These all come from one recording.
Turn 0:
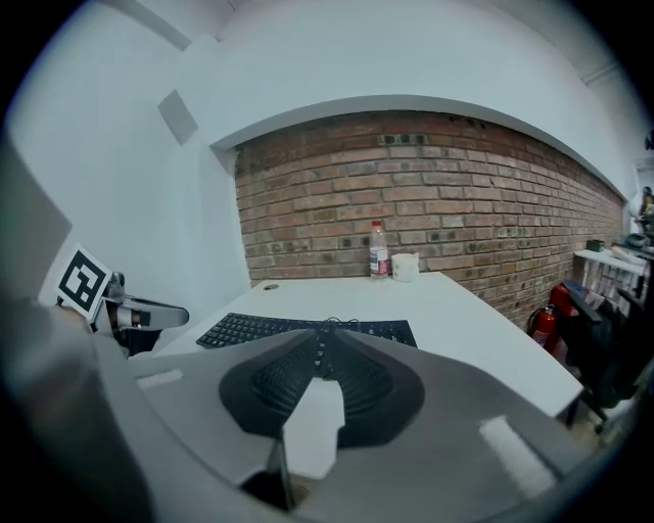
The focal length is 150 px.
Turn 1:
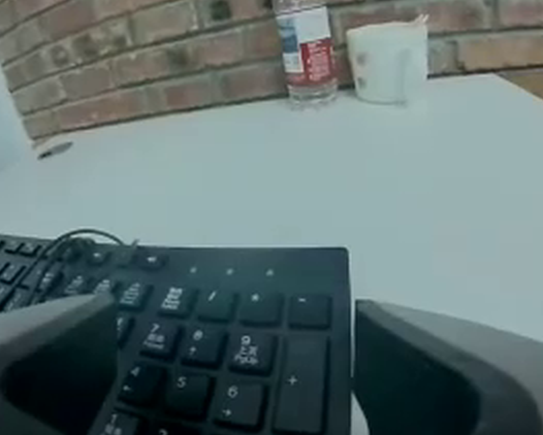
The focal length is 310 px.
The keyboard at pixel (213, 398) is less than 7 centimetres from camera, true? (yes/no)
no
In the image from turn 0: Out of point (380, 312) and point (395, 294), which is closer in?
point (380, 312)
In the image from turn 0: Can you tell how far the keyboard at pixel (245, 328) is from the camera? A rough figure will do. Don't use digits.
thirty centimetres
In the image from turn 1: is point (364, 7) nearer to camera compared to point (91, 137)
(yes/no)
yes
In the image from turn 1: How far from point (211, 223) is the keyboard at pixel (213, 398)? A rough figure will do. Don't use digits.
fourteen centimetres
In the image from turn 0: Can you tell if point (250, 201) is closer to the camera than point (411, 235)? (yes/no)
no
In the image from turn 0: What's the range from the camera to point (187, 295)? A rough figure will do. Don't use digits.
forty-five centimetres
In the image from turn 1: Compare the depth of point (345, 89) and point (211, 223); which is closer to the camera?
point (211, 223)
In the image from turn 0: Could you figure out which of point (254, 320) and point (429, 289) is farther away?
point (429, 289)
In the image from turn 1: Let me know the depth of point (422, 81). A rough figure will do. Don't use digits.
thirty-four centimetres
